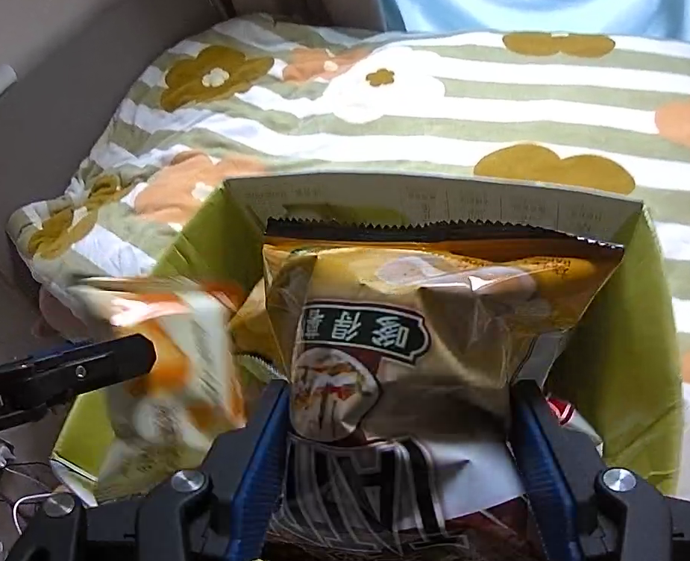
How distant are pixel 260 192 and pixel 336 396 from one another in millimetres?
240

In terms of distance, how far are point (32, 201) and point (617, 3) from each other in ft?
4.864

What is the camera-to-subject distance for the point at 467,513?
82 mm

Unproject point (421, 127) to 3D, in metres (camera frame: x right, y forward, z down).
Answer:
(0.124, 0.731, -0.257)

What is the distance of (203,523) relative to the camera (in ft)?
0.233

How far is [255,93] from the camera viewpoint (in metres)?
0.925

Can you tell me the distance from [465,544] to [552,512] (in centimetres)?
2.2

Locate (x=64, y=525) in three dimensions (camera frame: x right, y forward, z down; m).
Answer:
(-0.051, 0.062, 0.043)

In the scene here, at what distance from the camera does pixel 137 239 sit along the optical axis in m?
0.678

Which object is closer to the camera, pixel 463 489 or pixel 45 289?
pixel 463 489

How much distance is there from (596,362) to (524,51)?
31.48 inches

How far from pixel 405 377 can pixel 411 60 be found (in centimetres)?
91.3

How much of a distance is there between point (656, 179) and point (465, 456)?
0.614 metres

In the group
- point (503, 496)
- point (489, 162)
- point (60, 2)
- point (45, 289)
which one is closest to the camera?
point (503, 496)

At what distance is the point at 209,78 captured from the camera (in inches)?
38.57

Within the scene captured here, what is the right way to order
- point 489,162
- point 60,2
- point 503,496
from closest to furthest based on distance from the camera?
point 503,496
point 489,162
point 60,2

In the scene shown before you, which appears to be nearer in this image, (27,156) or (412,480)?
(412,480)

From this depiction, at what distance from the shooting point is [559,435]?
3.21 inches

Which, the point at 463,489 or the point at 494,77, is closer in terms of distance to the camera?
the point at 463,489

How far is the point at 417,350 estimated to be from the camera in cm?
9.0

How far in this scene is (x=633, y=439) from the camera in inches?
5.97

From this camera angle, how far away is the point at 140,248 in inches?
26.36

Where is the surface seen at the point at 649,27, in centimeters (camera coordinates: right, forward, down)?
(76.8, 85.8, -66.3)
